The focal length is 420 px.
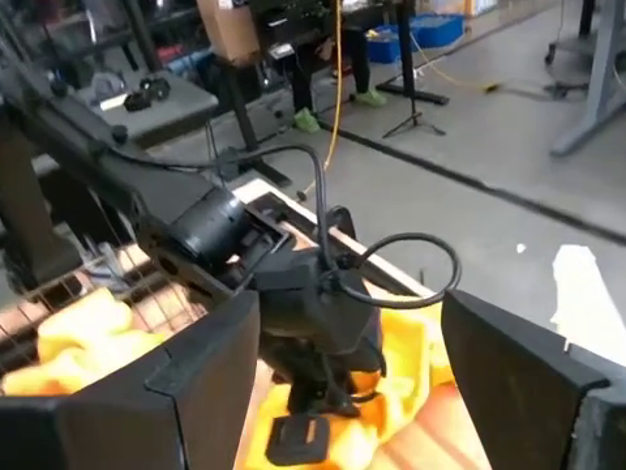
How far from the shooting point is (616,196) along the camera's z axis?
1.992m

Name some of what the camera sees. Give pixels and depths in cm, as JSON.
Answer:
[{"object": "orange towel", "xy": [415, 366], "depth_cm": 43.1}]

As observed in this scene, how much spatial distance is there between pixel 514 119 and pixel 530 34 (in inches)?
74.07

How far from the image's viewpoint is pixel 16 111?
13.51 inches

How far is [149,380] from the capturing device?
0.062 m

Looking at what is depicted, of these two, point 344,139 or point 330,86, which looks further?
point 330,86

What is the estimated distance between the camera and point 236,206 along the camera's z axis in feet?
1.095

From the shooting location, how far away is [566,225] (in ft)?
6.257

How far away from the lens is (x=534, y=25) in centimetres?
423.4

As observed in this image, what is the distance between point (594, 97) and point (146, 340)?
287.9 cm

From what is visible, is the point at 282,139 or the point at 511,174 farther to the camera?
the point at 282,139

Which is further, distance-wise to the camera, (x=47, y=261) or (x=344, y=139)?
(x=344, y=139)

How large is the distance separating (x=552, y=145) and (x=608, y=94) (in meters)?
0.539

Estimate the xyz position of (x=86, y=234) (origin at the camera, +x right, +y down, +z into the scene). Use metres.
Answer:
(-0.532, -0.001, 1.000)

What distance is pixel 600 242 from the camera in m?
1.789

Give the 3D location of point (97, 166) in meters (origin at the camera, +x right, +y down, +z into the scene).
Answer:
(-0.164, -0.052, 0.324)

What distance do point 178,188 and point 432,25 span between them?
4.139 metres

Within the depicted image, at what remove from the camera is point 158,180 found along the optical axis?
32.7cm
